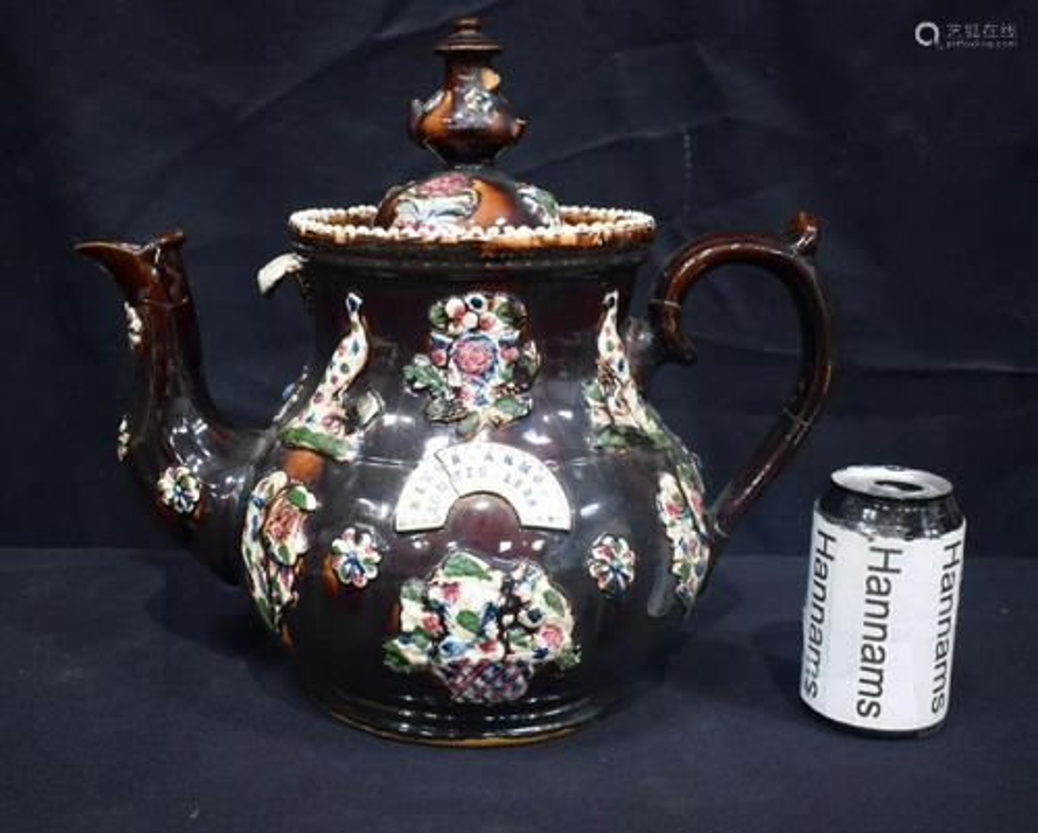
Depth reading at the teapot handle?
Roughly 105.2 centimeters.

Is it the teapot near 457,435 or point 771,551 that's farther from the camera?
Point 771,551.

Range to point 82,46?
Roughly 122.4 centimeters.

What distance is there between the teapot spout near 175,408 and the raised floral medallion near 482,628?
Roughly 18.6 centimeters.

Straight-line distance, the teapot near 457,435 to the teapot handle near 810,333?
Roughly 16.8 centimeters.

